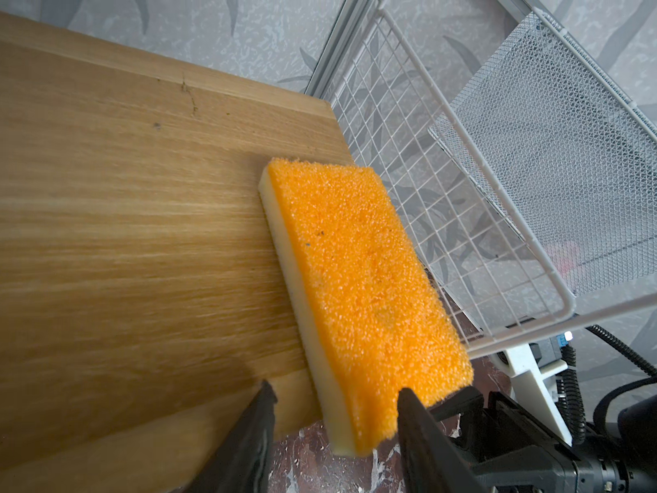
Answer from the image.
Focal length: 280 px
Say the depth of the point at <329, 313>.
105 mm
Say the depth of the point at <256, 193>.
145 mm
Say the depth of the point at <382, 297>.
121 mm
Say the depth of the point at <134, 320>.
95 mm
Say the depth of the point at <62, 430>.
77 mm
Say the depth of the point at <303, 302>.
112 mm
